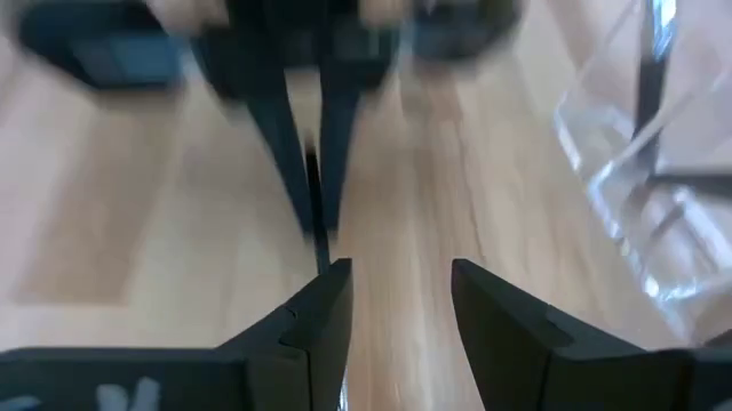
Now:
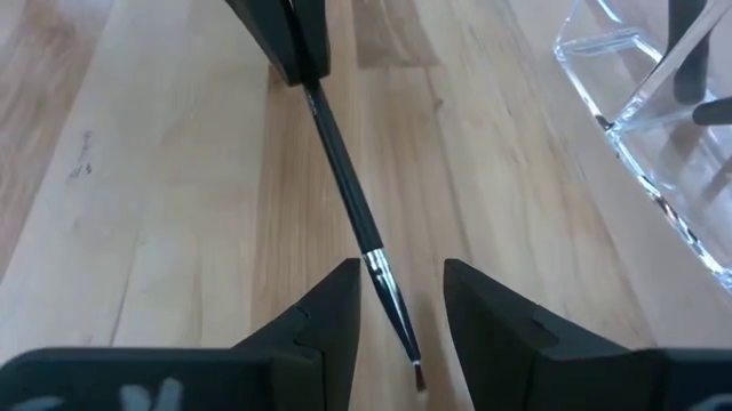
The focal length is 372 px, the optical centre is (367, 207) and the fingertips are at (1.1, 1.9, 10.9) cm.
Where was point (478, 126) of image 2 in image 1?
[495, 172]
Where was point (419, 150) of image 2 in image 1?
[449, 183]
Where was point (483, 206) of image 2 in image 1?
[496, 233]
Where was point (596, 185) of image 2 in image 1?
[577, 224]
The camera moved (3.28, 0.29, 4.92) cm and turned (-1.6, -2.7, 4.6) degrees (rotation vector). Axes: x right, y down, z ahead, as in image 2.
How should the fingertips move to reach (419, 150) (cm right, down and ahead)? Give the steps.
Same point in image 1: (449, 183)
Lens distortion: small
With the camera's turn undone = (449, 183) rotated by (1.6, 2.7, -4.6) degrees = (465, 165)
Parallax in x = 465 − 419 = 46 px
Pixels from centre = 465 − 367 = 98 px
Depth = (focal length × move right − pixels from centre × move ahead) / parallax = (372 × 3.28 − 98 × 4.92) / 46 = (1220.16 − 482.16) / 46 = 738 / 46 = 16.0 cm
Right of the camera = (x − centre x) × depth / focal length = (419 − 367) × 16.0 / 372 = 2.2 cm
Down from the camera = (y − centre y) × depth / focal length = (150 − 207) × 16.0 / 372 = -2.5 cm
From the fingertips = (right, down, depth) − fingertips = (2.2, -2.5, 16.0) − (1.1, 1.9, 10.9) = (1.1, -4.4, 5.1) cm
Would the fingertips close on that exact spot? no
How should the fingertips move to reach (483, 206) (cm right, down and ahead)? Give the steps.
Same point in image 1: (496, 233)
Lens distortion: small
With the camera's turn undone = (496, 233) rotated by (1.6, 2.7, -4.6) degrees = (517, 212)
Parallax in x = 517 − 483 = 34 px
Pixels from centre = 517 − 367 = 150 px
Depth = (focal length × move right − pixels from centre × move ahead) / parallax = (372 × 3.28 − 150 × 4.92) / 34 = (1220.16 − 738) / 34 = 482.16 / 34 = 14.2 cm
Right of the camera = (x − centre x) × depth / focal length = (483 − 367) × 14.2 / 372 = 4.4 cm
Down from the camera = (y − centre y) × depth / focal length = (206 − 207) × 14.2 / 372 = 0.0 cm
From the fingertips = (right, down, depth) − fingertips = (4.4, 0.0, 14.2) − (1.1, 1.9, 10.9) = (3.3, -1.9, 3.3) cm
Would the fingertips close on that exact spot? no
